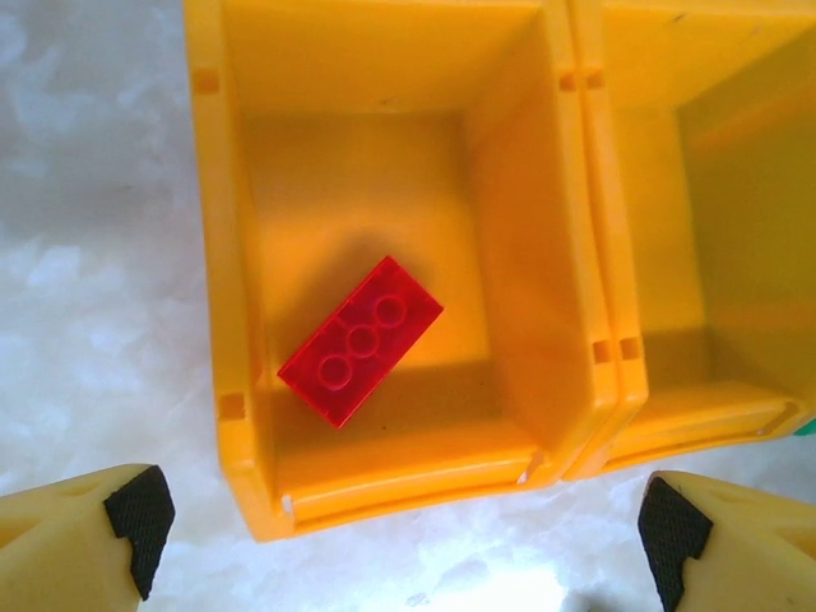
Estimate the width of the red lego at (364,338): is it above 6 cm? Answer in JSON.
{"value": false}
Which vertical direction in the frame gets the red lego at (364,338) over to the orange container at (370,130)? Answer in JSON.
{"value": "up"}
